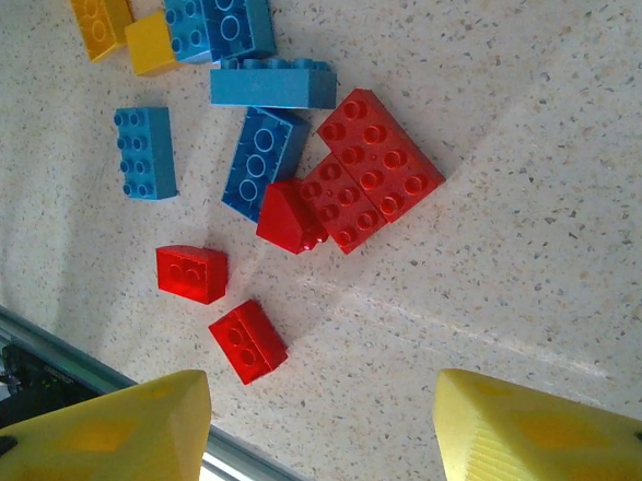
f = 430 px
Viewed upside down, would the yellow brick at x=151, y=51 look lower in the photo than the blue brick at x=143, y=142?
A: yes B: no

A

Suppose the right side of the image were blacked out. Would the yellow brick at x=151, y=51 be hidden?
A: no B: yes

A

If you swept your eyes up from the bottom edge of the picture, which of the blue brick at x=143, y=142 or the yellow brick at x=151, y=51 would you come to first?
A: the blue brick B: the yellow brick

A

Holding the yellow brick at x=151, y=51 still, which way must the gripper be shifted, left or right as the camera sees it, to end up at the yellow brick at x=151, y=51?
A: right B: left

B

